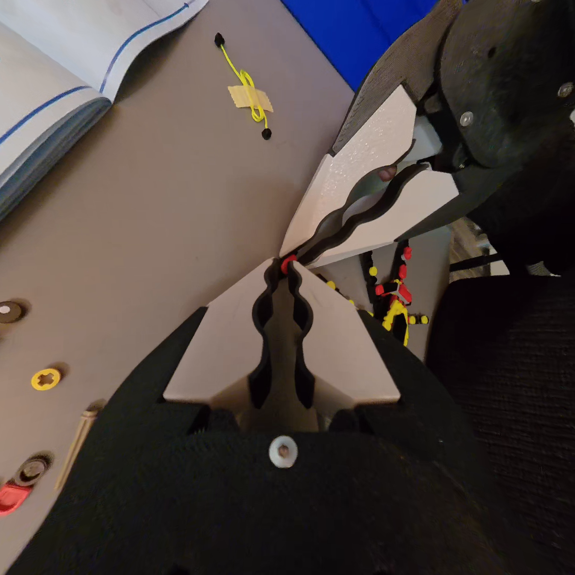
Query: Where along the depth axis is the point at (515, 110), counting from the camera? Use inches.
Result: I'd estimate 4.4 inches.
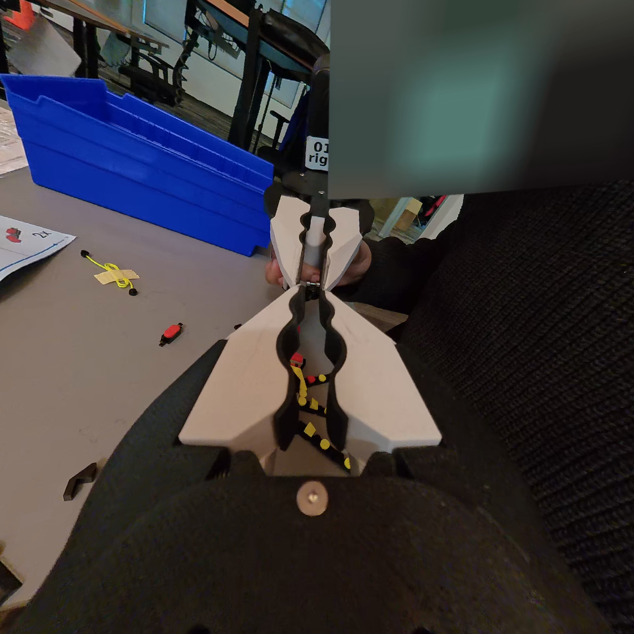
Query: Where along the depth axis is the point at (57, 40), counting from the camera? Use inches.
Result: I'd estimate 77.7 inches.
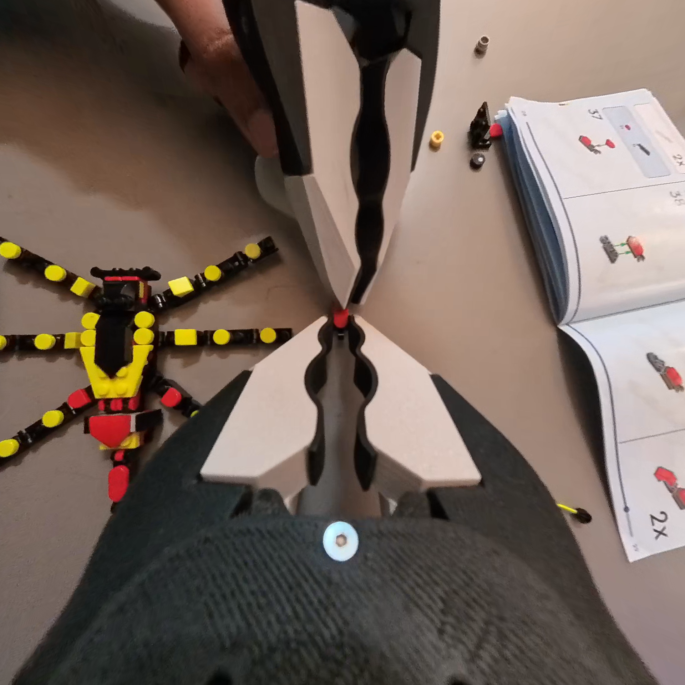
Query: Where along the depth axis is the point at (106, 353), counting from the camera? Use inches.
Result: I'd estimate 5.2 inches.
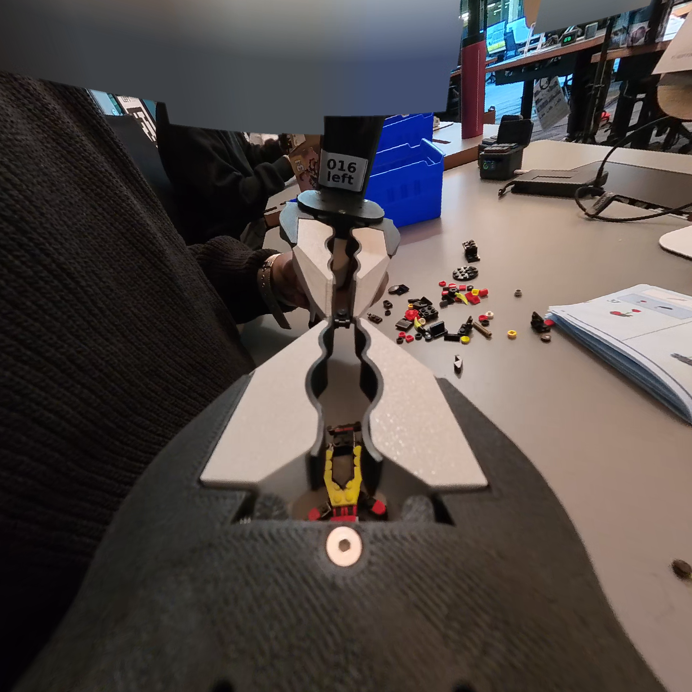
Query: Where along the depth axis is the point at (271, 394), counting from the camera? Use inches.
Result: I'd estimate 3.4 inches.
